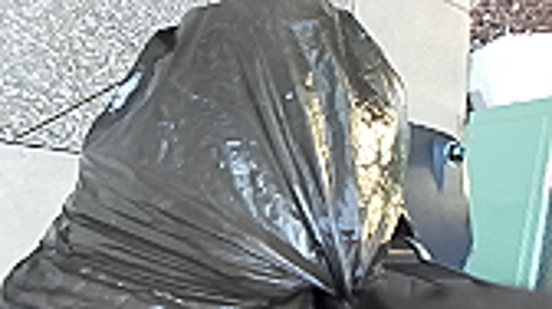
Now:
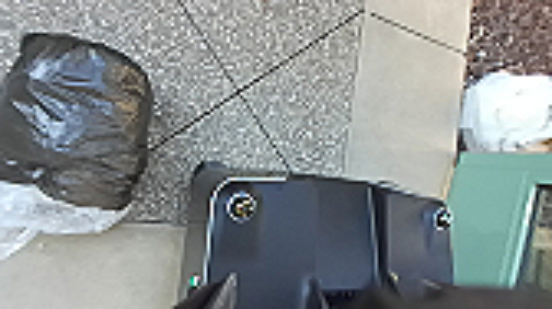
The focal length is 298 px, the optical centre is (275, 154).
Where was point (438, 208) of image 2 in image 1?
[449, 142]
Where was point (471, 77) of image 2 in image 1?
[477, 41]
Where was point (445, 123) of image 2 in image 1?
[452, 82]
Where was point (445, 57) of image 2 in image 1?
[449, 13]
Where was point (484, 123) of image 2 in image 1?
[494, 86]
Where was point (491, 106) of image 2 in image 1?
[501, 66]
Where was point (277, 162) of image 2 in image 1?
hidden
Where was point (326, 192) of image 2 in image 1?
hidden
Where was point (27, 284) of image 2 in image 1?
out of view
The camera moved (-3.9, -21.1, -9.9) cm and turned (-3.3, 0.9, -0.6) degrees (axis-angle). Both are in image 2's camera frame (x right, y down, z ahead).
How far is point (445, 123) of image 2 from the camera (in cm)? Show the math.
Match in image 1: (452, 82)
Lens distortion: small
With the camera's turn undone = (452, 82) rotated by (3.3, -0.9, 0.6) degrees = (449, 66)
Shift in y = 66 − 123 = -57 px
Pixels from centre = 66 − 154 = -88 px
Depth = (focal length × move down − pixels from centre × move ahead) ÷ shift = (298 × (-21.1) − (-88) × (-9.9)) ÷ (-57) = (-6287.8 − 871.2) ÷ (-57) = -7159 ÷ (-57) = 125.6 cm
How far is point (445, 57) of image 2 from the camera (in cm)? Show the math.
Match in image 1: (449, 13)
Lens distortion: small
With the camera's turn undone = (449, 13) rotated by (3.3, -0.9, 0.6) degrees = (449, -5)
Shift in y = -5 − 57 = -62 px
Pixels from centre = -5 − 154 = -159 px
Depth = (focal length × move down − pixels from centre × move ahead) ÷ shift = (298 × (-21.1) − (-159) × (-9.9)) ÷ (-62) = (-6287.8 − 1574.1) ÷ (-62) = -7861.9 ÷ (-62) = 126.8 cm
